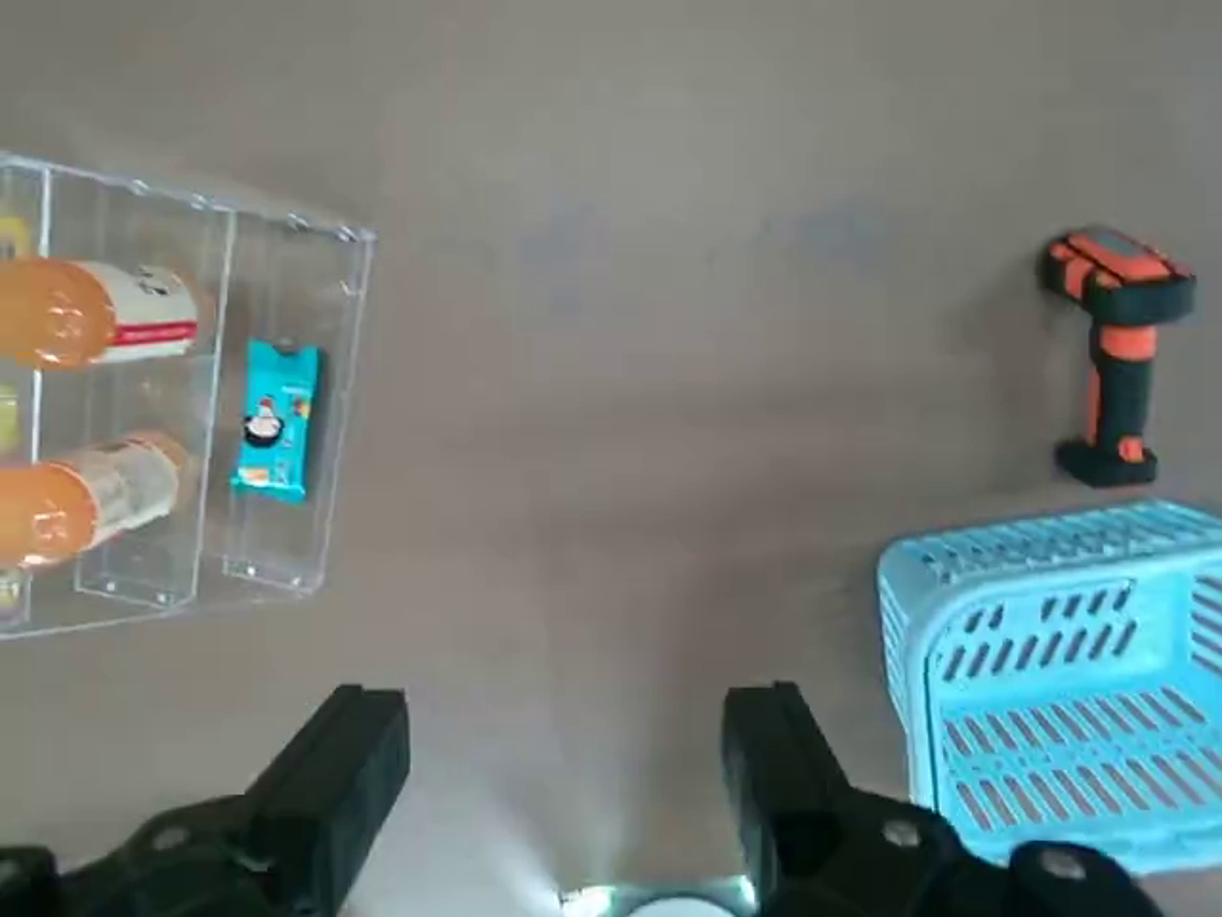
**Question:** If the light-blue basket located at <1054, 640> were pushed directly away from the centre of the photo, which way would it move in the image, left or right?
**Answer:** right

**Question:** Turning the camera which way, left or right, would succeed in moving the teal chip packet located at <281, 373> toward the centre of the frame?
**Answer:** left

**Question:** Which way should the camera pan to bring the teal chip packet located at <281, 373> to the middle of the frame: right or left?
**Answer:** left

